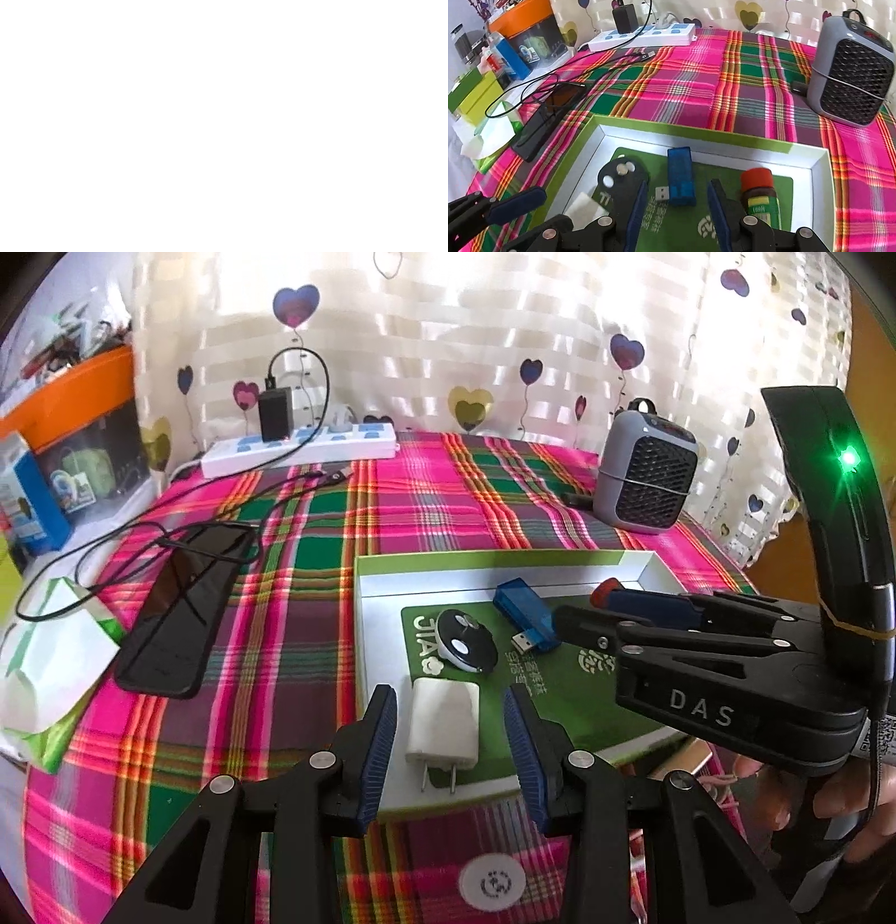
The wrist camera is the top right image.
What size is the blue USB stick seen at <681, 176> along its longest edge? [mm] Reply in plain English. At full length, the blue USB stick seen at <681, 176> measures close to 53 mm.
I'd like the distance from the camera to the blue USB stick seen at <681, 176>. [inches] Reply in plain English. Along the camera's viewing axis, the blue USB stick seen at <681, 176> is 6.3 in out.
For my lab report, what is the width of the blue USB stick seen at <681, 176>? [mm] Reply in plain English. A gripper closing on the blue USB stick seen at <681, 176> needs an opening of about 22 mm.
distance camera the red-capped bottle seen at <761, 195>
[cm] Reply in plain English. Relative to the camera, the red-capped bottle seen at <761, 195> sits at a depth of 12.3 cm.
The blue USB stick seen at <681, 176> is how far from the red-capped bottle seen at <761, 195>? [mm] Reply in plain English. As the crow flies, the red-capped bottle seen at <761, 195> to the blue USB stick seen at <681, 176> is 67 mm.
